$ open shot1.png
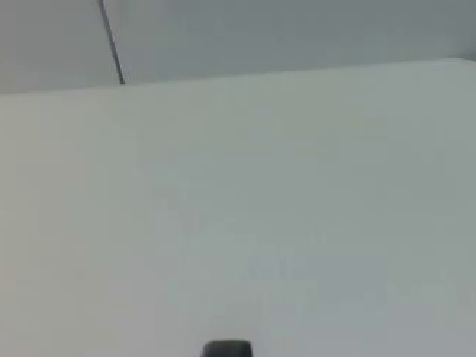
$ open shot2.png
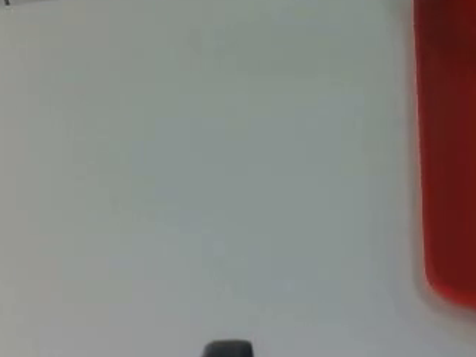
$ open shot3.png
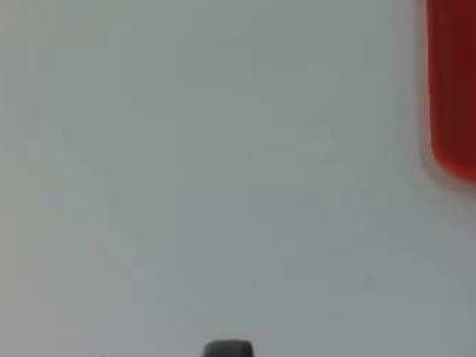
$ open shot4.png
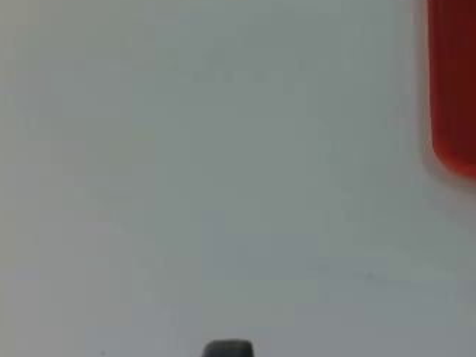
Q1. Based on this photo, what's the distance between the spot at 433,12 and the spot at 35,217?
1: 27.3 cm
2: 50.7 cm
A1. 1: 27.3 cm

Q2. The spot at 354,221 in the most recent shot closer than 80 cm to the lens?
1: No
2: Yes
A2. 2: Yes

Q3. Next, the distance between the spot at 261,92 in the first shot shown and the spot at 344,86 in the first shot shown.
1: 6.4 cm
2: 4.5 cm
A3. 1: 6.4 cm

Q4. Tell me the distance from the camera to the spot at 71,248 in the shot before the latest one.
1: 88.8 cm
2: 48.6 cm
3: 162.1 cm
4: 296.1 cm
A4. 2: 48.6 cm

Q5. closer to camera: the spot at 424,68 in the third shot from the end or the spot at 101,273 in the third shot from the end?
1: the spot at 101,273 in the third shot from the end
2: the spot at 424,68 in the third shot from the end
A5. 1: the spot at 101,273 in the third shot from the end

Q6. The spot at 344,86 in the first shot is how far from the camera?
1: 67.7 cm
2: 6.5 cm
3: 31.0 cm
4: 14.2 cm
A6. 1: 67.7 cm

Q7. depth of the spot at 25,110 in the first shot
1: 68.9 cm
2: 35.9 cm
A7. 1: 68.9 cm

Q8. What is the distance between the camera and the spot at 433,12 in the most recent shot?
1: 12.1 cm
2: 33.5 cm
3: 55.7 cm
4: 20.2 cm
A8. 3: 55.7 cm

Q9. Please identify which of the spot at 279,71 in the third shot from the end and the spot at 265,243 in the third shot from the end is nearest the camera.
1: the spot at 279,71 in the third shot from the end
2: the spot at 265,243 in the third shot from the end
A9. 2: the spot at 265,243 in the third shot from the end

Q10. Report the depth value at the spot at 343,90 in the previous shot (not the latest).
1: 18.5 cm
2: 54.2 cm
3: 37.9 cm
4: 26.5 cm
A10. 2: 54.2 cm

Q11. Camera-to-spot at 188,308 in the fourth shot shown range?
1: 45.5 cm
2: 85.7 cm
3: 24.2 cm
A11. 1: 45.5 cm

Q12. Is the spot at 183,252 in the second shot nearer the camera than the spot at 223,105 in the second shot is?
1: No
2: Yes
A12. 2: Yes

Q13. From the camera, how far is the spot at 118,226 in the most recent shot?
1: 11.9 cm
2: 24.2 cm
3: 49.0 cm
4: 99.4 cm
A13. 3: 49.0 cm

